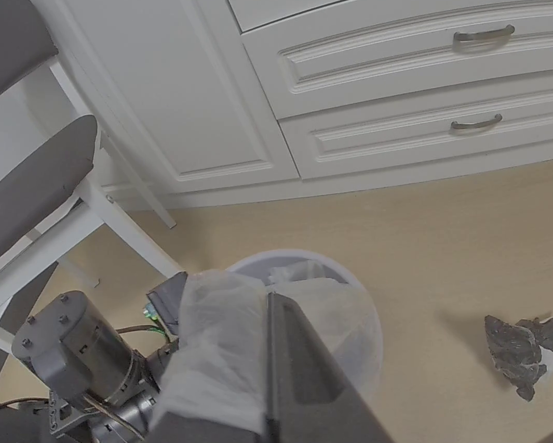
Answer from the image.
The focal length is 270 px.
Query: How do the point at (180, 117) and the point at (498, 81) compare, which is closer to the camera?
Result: the point at (498, 81)
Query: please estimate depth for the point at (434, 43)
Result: 330 millimeters
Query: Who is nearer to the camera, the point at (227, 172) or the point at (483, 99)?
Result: the point at (483, 99)
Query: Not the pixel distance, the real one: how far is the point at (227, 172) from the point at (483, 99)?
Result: 594 millimeters
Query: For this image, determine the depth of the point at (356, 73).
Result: 404 millimeters
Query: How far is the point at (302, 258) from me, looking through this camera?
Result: 339 millimeters
